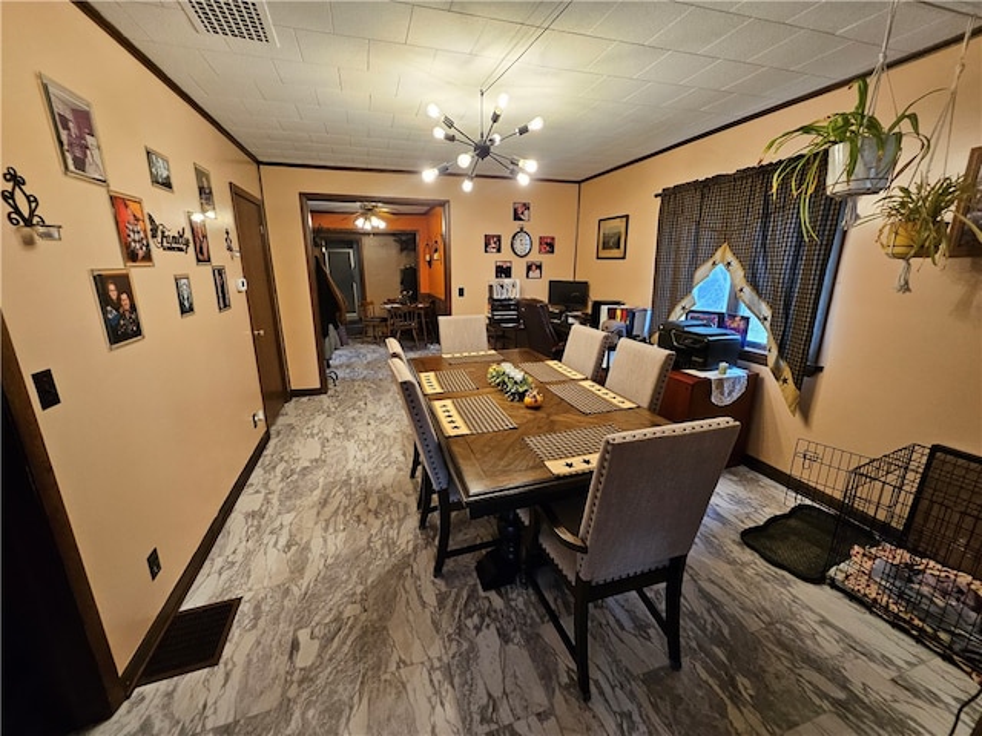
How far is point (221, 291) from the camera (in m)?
2.637
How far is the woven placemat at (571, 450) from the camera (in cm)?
156.8
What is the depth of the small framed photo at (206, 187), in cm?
253.1
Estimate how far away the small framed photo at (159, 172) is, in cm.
195.5
